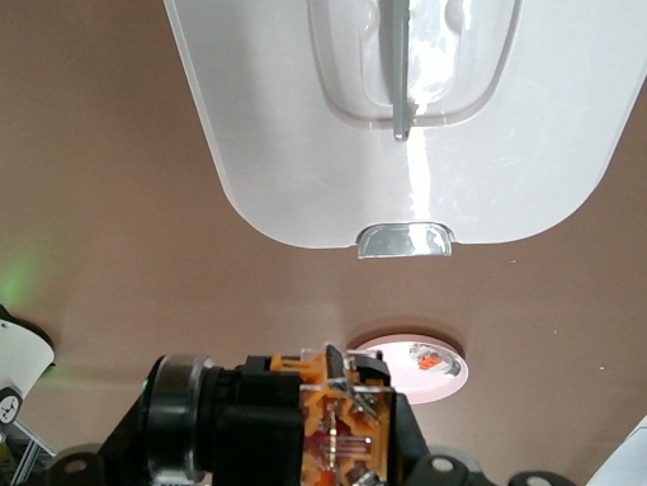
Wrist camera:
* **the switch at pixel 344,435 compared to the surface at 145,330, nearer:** switch at pixel 344,435
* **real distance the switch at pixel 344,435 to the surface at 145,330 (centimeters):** 64.8
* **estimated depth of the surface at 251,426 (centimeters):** 12.1
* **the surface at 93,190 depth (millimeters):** 518
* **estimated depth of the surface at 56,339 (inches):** 29.4
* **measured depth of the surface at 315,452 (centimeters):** 12.8
